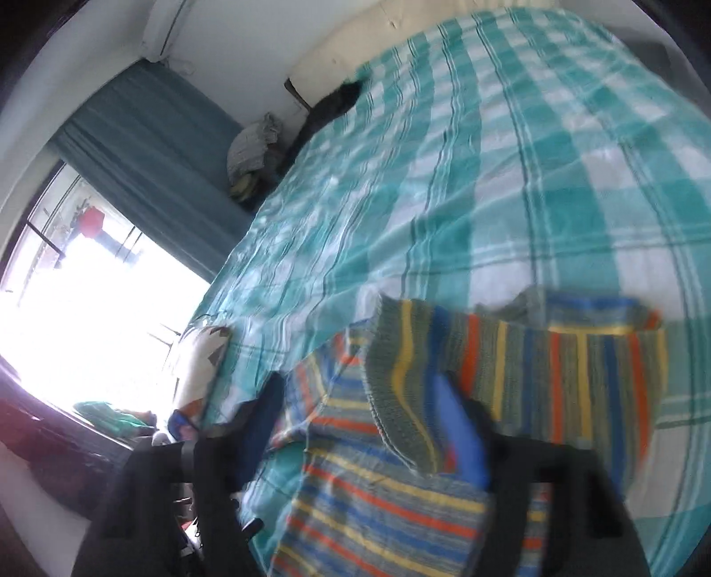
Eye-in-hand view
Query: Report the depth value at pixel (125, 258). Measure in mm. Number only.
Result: 2410
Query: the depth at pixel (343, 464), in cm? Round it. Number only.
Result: 27
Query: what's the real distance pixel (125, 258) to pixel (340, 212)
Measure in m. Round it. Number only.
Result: 3.34
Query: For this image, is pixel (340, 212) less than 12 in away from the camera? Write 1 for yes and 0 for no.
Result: 0
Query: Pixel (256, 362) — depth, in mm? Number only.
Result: 515
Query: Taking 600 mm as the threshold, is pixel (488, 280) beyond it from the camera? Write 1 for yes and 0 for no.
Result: 0
